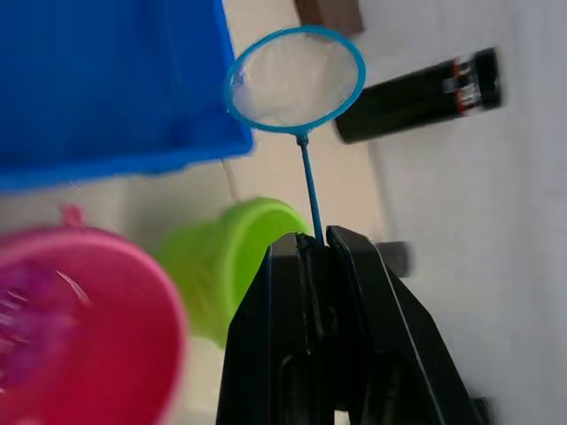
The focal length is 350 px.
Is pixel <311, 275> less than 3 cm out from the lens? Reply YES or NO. NO
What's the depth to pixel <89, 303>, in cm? about 19.6 cm
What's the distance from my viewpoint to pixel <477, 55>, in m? about 0.437 m
